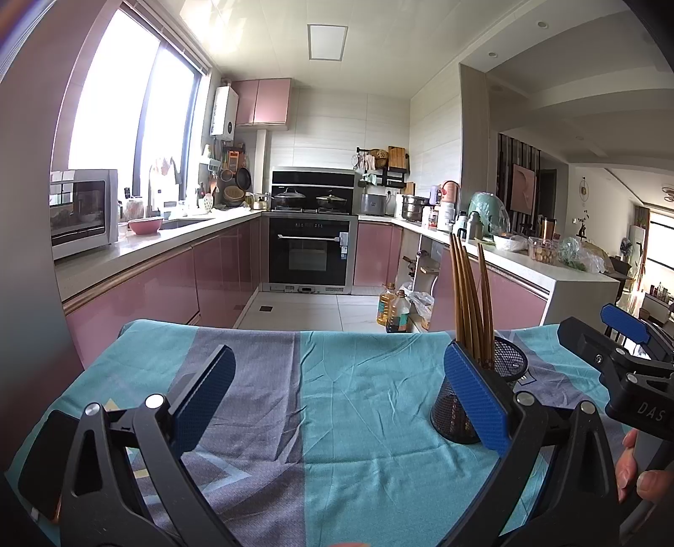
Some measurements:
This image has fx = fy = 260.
distance from camera to the surface at (342, 242) - 2.42m
the surface at (437, 246) z distance from camera - 1.59m
depth reading for the surface at (333, 87) - 2.41m
the surface at (348, 412) depth (from camera) - 0.26m
point-to-point distance the surface at (348, 412)–the surface at (437, 246) - 1.50m
